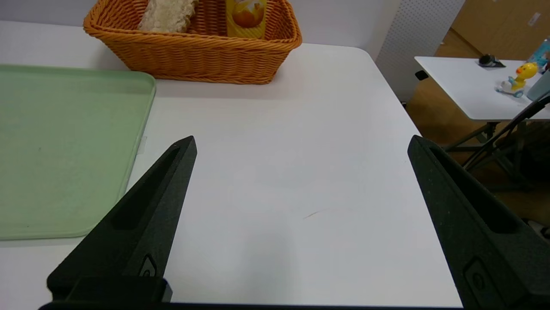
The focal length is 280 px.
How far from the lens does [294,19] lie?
17.75 inches

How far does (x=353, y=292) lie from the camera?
0.253 m

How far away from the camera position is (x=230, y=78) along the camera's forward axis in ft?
1.467

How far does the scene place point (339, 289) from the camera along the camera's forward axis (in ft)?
0.835

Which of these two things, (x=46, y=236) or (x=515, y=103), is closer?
(x=46, y=236)

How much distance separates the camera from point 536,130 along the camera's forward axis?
129.5 centimetres

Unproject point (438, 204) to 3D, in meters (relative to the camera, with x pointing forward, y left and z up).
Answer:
(0.101, -0.059, -0.017)

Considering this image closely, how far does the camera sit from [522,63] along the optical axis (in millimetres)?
1279

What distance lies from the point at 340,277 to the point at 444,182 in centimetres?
19.5

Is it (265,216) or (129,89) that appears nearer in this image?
(265,216)

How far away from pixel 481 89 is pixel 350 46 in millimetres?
774

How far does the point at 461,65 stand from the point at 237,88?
116.6 cm

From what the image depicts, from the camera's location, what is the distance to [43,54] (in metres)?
0.450

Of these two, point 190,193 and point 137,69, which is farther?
point 137,69

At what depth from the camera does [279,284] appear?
0.823 feet

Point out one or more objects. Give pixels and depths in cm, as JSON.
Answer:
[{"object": "small yellow duck toy", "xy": [518, 77], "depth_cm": 103.7}]

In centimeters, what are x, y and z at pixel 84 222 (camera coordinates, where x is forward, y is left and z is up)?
(26.7, 18.6, -6.1)

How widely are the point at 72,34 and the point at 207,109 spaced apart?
1.065ft
